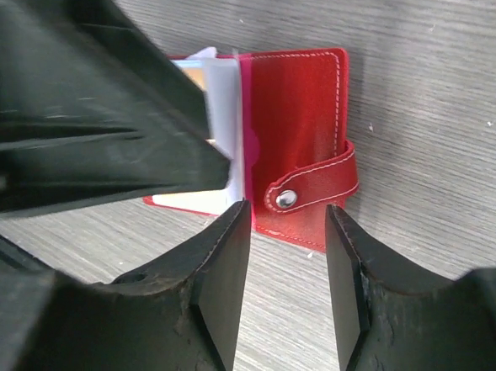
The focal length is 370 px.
Prompt: In this gripper-camera shot, is the small red wallet positioned within 20 cm of the fingertips, measured point to point? Yes or no?
Response: yes

Prompt: which way does the silver snap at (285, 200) move in the image to get to the small red wallet, up or down?
Response: up

